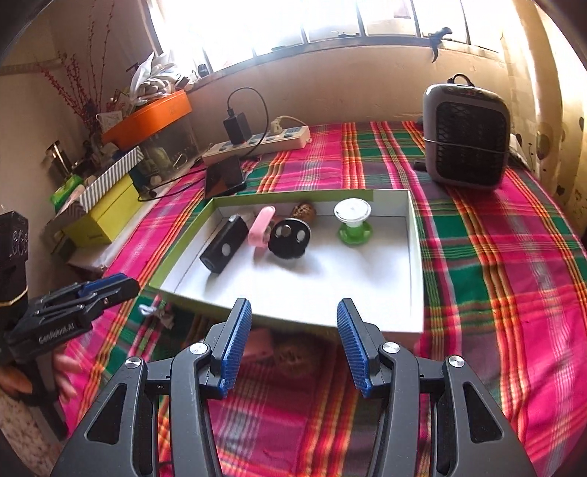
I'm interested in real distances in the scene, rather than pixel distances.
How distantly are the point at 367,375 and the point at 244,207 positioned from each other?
0.248 metres

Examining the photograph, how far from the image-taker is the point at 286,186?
0.327 meters

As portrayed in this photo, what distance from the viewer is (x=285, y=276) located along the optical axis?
21.1 cm

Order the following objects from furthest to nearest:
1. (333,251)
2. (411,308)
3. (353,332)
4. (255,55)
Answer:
(255,55)
(333,251)
(411,308)
(353,332)

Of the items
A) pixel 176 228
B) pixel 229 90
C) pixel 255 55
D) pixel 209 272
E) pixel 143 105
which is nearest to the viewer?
pixel 209 272

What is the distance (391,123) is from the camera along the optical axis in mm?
447

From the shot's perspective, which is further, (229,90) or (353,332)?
(229,90)

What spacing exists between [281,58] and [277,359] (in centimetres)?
60.5

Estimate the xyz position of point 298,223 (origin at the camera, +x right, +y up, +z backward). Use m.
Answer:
(0.005, 0.015, -0.223)

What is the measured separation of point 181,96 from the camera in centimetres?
48.4

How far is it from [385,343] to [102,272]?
0.483m

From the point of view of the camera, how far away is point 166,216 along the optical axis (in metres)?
0.375

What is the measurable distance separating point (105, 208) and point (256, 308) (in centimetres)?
42.6

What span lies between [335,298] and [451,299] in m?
0.100

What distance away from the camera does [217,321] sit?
192 mm

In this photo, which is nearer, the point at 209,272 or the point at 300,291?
the point at 300,291

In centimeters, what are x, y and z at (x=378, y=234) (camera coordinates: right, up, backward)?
(8.5, 0.4, -21.8)

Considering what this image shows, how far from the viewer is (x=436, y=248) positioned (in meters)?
0.189

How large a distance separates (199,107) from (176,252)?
533mm

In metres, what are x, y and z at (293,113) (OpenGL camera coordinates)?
(-0.001, 0.324, -0.534)

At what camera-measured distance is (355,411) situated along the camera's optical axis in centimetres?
11.4

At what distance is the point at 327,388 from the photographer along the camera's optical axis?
0.431 feet

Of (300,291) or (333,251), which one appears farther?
(333,251)
